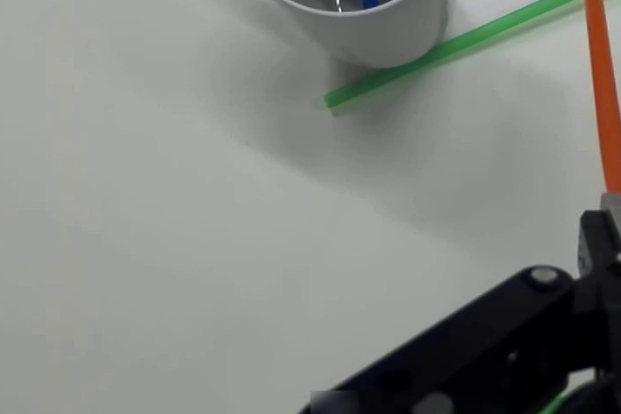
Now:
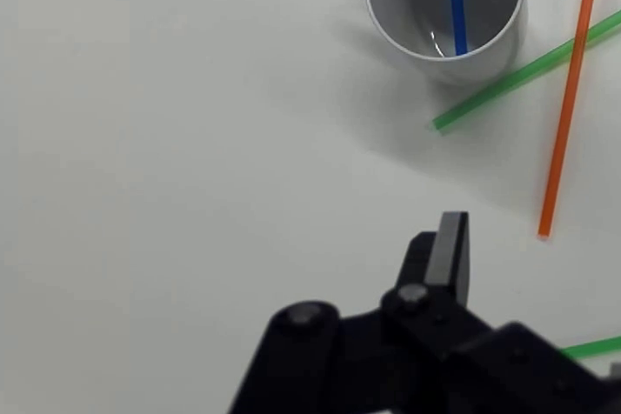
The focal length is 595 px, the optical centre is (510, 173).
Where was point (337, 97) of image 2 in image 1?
[207, 74]
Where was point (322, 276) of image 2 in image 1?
[163, 305]
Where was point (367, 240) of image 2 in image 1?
[229, 260]
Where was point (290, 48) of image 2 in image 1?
[152, 8]
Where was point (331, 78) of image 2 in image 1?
[202, 50]
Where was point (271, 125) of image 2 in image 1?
[115, 104]
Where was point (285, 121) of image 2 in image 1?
[135, 100]
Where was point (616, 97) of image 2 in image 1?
[560, 98]
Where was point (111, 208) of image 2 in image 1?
out of view
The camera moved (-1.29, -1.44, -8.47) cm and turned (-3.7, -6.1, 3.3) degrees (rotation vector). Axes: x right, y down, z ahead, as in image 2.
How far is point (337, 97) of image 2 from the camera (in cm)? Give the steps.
Match in image 1: (207, 74)
Lens distortion: small
Corrected for the turn = (207, 74) rotated by (3.7, 6.1, -3.3) degrees = (274, 55)
Disparity in x = 274 - 337 = -63 px
Pixels from centre = 274 - 510 = -236 px
Depth = (focal length * move right - pixels from centre * move ahead) / disparity = (595 * (-1.29) - (-236) * (-8.47)) / (-63) = (-767.55 - 1998.92) / (-63) = -2766.47 / (-63) = 43.9 cm
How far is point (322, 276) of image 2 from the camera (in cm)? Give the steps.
Match in image 1: (163, 305)
Lens distortion: small
Corrected for the turn = (163, 305) rotated by (3.7, 6.1, -3.3) degrees = (253, 276)
Disparity in x = 253 - 322 = -69 px
Pixels from centre = 253 - 510 = -257 px
Depth = (focal length * move right - pixels from centre * move ahead) / disparity = (595 * (-1.29) - (-257) * (-8.47)) / (-69) = (-767.55 - 2176.79) / (-69) = -2944.34 / (-69) = 42.7 cm
